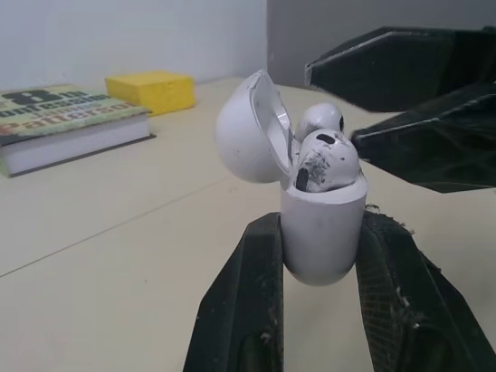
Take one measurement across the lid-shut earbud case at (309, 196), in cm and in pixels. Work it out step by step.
Actual size ≈ 4.8 cm
Edges: (242, 84), (351, 265)
Apparent size = √((351 - 242)² + (265 - 84)²) = 211 px
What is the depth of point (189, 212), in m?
0.302
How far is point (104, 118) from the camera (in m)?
0.428
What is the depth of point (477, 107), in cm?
8.2
